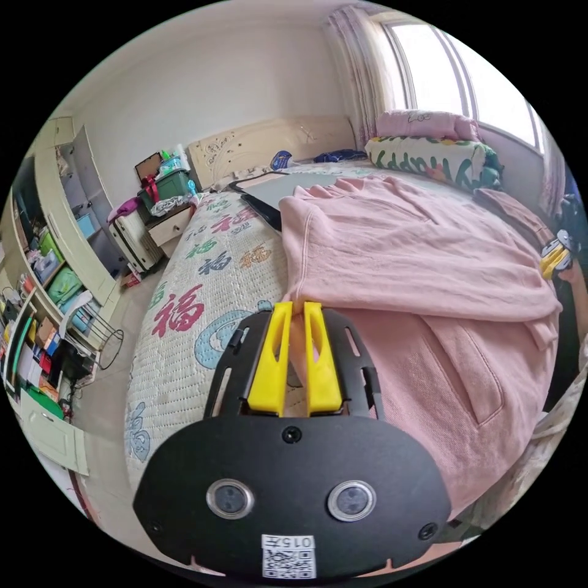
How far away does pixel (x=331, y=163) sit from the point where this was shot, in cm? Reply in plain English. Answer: Pixel (x=331, y=163) lies at roughly 147.4 centimetres from the camera.
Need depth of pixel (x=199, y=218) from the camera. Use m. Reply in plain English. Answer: From the lens, pixel (x=199, y=218) is about 0.822 metres away.
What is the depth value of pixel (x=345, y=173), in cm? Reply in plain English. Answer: The distance from the camera to pixel (x=345, y=173) is 92.2 centimetres.
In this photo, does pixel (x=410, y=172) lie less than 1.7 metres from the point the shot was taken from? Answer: yep
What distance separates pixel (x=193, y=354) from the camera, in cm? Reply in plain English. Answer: Pixel (x=193, y=354) has a depth from the camera of 21.2 centimetres.
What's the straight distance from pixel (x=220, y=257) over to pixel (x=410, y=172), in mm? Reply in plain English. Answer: Pixel (x=220, y=257) and pixel (x=410, y=172) sit about 1401 millimetres from each other.
